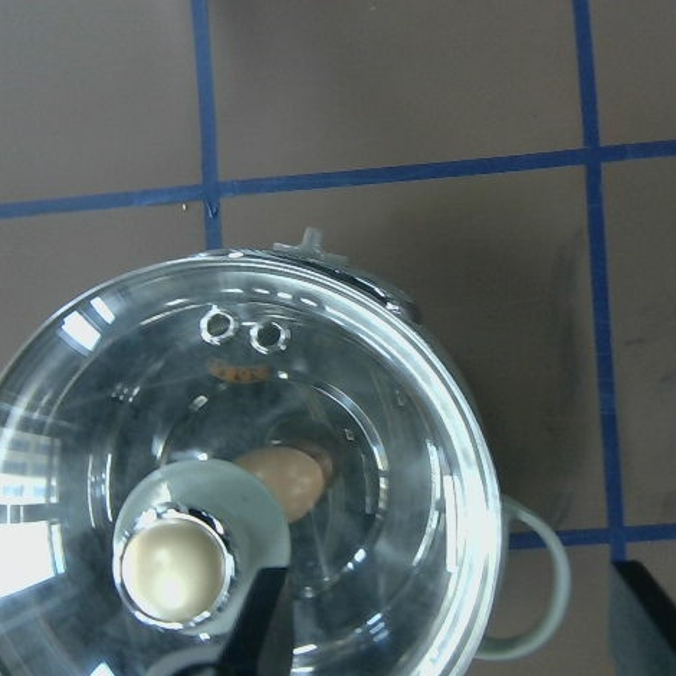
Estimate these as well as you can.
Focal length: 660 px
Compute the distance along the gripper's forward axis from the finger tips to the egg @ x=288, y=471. 185 millimeters.
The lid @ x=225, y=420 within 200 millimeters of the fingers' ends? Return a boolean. False
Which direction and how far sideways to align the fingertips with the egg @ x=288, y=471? Left by 69 millimeters.
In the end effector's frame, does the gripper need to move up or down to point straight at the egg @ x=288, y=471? Down.
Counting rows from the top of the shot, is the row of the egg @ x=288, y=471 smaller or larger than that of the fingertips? Smaller.
